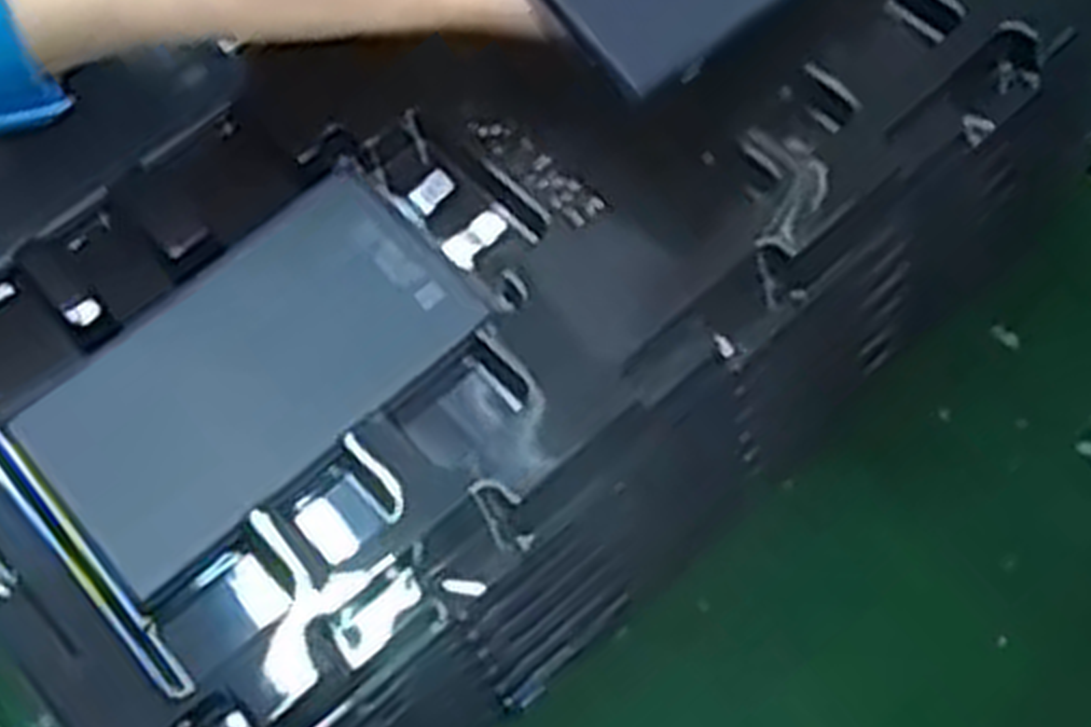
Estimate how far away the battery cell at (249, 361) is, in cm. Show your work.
Edges: (71, 517), (421, 237)
Physical size: about 9.2 cm
Size in the image = sqrt((421 - 71)^2 + (517 - 237)^2) = 448 px
Focal length: about 1620 px
Depth = focal length * physical size / size in the image = 1620 * 9.2 / 448 = 33.3 cm
